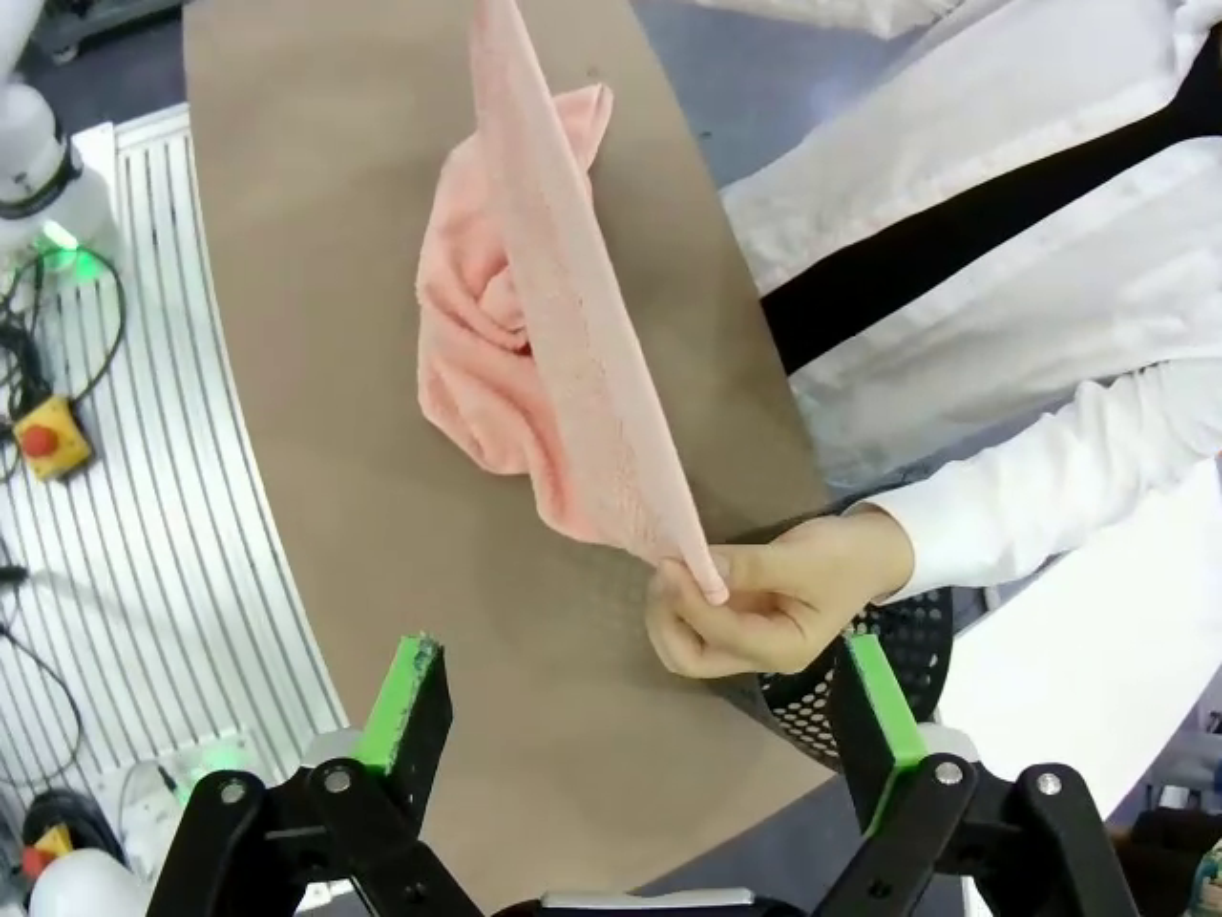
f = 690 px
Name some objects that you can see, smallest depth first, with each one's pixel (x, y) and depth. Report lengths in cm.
- yellow emergency stop button: [50, 442], 58.2 cm
- black perforated basket: [915, 633], 65.5 cm

